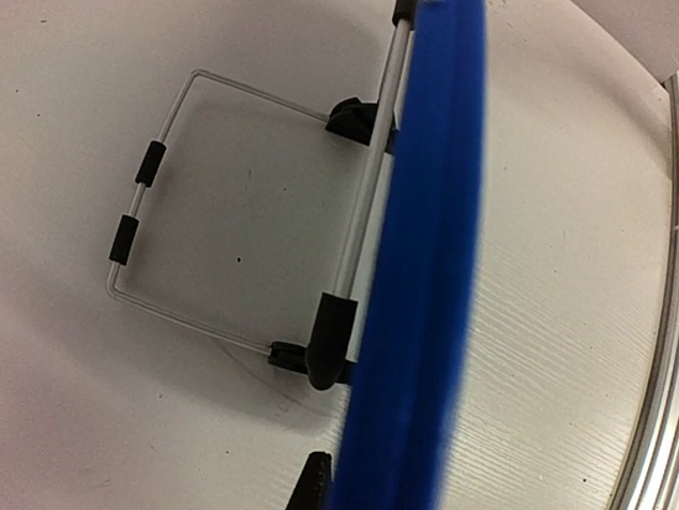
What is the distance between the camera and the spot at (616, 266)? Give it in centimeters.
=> About 32.2 centimeters
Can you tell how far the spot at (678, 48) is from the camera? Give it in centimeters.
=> About 42.7 centimeters
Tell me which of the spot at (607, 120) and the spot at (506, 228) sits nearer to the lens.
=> The spot at (506, 228)
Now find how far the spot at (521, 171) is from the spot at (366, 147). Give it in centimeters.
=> About 13.4 centimeters
